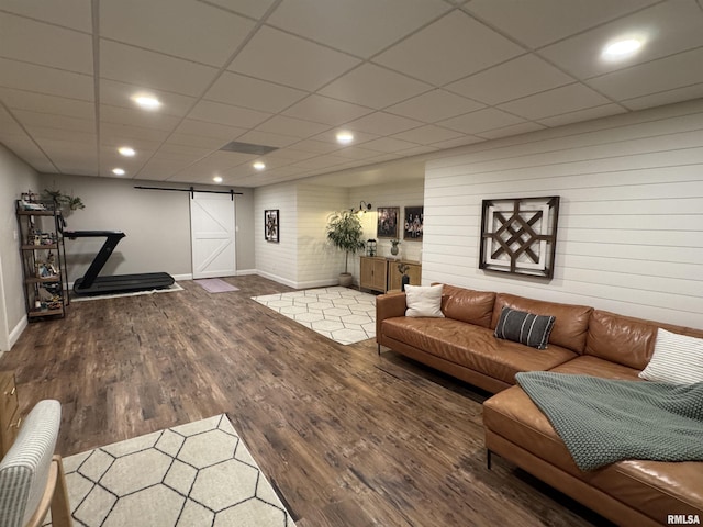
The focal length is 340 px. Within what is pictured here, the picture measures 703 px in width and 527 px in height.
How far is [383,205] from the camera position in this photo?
24.1 feet

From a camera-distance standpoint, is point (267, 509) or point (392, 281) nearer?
point (267, 509)

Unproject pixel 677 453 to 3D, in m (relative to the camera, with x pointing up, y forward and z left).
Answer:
(-0.91, 1.61, -1.55)

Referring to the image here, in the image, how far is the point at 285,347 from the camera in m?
4.21

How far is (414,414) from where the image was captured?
9.17 feet

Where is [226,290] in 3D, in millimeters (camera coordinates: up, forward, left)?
(-599, 7527, 2774)

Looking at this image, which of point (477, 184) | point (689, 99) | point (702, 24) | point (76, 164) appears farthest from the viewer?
point (76, 164)

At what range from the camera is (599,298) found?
122 inches

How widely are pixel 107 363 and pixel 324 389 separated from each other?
2.47 metres

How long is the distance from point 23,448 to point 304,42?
203 cm

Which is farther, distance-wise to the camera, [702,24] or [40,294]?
[40,294]

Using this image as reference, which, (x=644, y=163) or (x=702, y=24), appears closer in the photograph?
(x=702, y=24)

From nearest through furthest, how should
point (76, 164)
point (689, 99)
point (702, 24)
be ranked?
1. point (702, 24)
2. point (689, 99)
3. point (76, 164)

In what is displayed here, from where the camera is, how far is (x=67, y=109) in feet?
9.24

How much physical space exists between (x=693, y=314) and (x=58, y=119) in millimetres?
5600

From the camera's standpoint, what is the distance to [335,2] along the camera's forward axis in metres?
1.43

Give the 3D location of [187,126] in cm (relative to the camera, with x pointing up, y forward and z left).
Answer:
(135, 335, 163)

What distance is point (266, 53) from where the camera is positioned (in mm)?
1890

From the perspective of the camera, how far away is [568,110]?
279cm

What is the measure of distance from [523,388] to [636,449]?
2.16 feet

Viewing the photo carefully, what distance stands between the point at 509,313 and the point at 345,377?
1.74 m

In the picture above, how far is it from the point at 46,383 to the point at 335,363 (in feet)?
9.14

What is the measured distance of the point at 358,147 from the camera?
13.7ft
